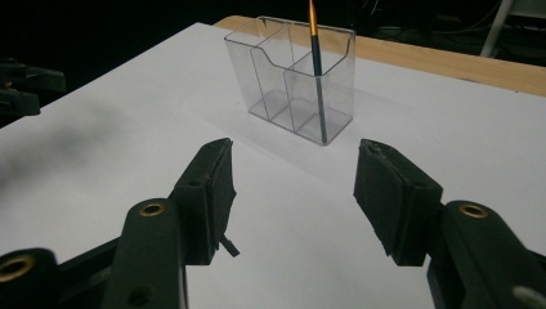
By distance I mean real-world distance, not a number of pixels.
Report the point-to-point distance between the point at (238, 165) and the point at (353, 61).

159 millimeters.

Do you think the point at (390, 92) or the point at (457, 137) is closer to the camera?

The point at (457, 137).

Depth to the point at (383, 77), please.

367 millimeters.

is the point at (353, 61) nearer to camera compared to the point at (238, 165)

Yes.

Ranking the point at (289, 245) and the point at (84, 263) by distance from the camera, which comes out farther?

The point at (289, 245).

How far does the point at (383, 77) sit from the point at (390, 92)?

33 millimeters.

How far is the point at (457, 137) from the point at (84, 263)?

313 millimeters.

